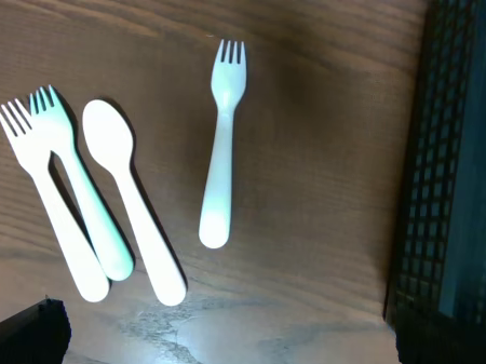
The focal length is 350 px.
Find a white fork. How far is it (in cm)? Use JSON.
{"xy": [229, 73], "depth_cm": 26.2}
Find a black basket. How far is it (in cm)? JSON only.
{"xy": [478, 277], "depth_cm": 25.8}
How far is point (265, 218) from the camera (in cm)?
26.4
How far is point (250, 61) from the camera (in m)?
0.274
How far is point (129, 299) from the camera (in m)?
0.259
